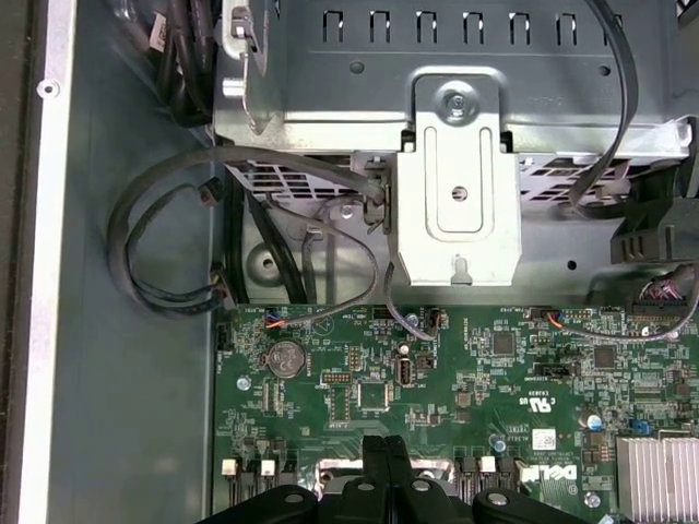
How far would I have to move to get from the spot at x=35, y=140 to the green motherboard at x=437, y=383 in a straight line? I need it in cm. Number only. 21.1
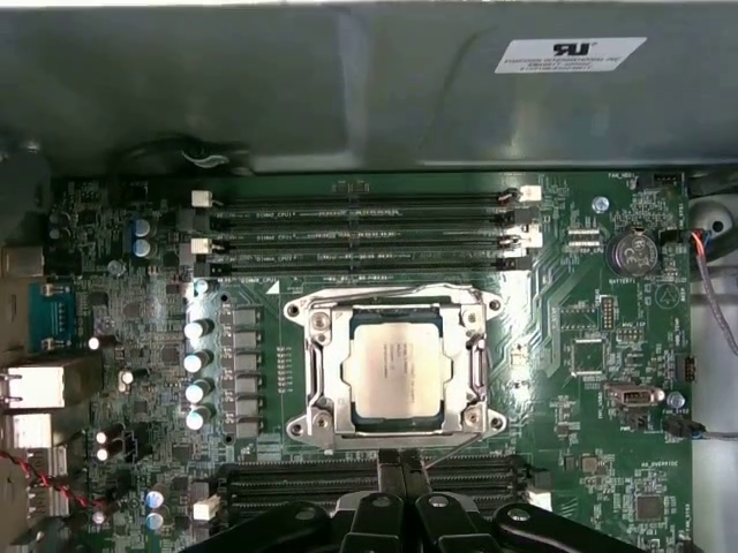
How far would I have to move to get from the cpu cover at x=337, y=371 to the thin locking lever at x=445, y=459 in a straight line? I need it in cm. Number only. 6.6
